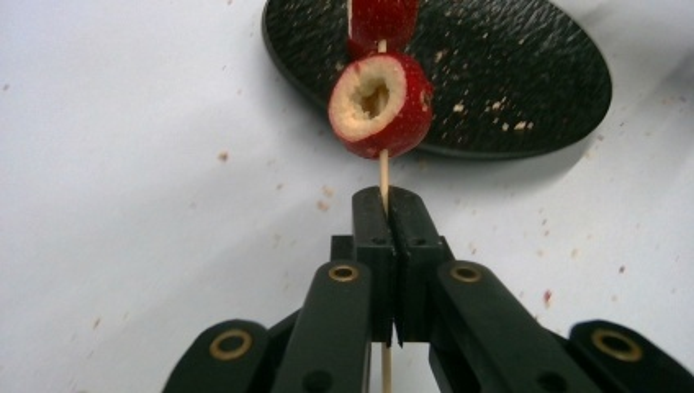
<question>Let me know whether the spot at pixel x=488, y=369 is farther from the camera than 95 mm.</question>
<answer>no</answer>
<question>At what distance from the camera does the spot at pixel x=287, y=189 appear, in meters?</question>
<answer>0.163</answer>
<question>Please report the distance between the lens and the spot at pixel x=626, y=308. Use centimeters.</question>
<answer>14.7</answer>
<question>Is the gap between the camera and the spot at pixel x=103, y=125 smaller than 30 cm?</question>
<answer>yes</answer>
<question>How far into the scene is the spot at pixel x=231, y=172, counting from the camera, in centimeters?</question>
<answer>16.5</answer>
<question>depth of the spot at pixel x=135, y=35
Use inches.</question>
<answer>8.6</answer>
